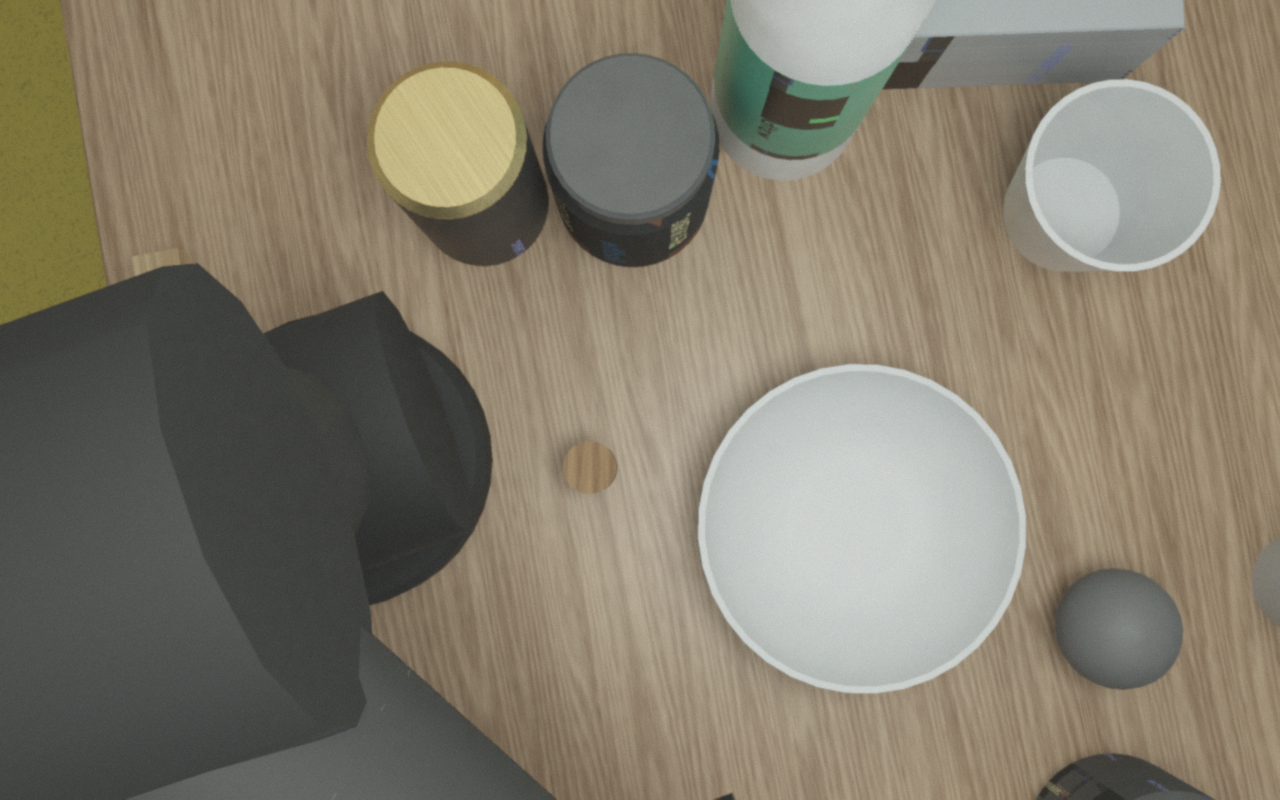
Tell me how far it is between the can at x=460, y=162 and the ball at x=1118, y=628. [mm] 357
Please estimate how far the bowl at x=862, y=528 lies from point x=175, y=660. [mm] 426
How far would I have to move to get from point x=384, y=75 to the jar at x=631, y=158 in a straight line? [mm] 183
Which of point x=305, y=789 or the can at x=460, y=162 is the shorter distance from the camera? point x=305, y=789
